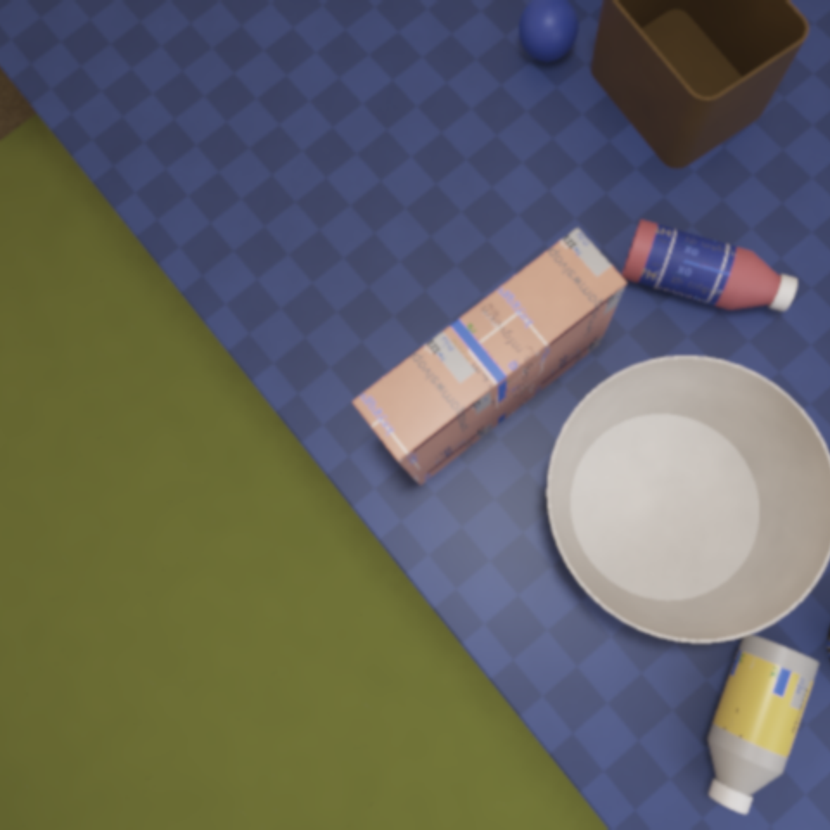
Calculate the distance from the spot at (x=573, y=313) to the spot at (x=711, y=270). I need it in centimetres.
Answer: 19
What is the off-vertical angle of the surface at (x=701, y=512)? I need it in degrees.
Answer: 90
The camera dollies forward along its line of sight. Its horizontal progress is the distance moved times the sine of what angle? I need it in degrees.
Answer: 12
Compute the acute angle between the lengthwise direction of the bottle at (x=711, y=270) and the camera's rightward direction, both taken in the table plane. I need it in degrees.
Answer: 20
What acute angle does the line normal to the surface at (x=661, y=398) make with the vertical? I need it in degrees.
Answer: 71
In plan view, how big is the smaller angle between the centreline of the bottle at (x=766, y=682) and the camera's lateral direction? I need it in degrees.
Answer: 67
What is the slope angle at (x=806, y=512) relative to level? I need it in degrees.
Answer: 77
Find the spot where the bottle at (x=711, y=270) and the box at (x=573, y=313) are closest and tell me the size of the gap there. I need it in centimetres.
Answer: 5
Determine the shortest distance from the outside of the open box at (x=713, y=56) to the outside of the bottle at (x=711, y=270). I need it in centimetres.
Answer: 7
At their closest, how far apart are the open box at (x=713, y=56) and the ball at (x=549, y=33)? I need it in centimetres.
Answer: 2
